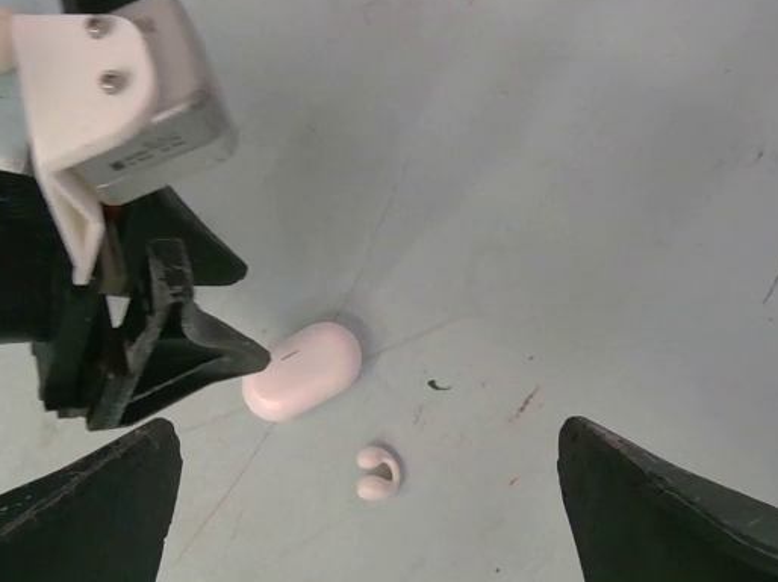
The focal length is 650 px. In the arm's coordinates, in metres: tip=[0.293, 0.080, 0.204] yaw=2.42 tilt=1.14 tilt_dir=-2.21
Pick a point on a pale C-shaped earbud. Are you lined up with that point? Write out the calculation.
Pale C-shaped earbud: pixel (379, 481)
Going straight down, the gripper lands at: (435, 479)
Gap right in the picture ≈ -0.029 m
Gap up in the picture ≈ 0.000 m
Picture right, in the arm's axes = (cos(yaw), sin(yaw)) = (cos(2.42), sin(2.42)) = (-0.751, 0.661)
Picture up, in the arm's axes = (-sin(yaw), cos(yaw)) = (-0.661, -0.751)
Move = gap right × picture right + gap up × picture up = -0.029 × (-0.751, 0.661) + 0.000 × (-0.661, -0.751) = (0.022, -0.019) m
Goal = tip + move = (0.293, 0.080) + (0.022, -0.019) = (0.315, 0.061) m
Length of the move = √(0.022² + (-0.019)²) = 0.029 m
Lined up (within 0.02 m)? 0.029 ≥ 0.02, so no
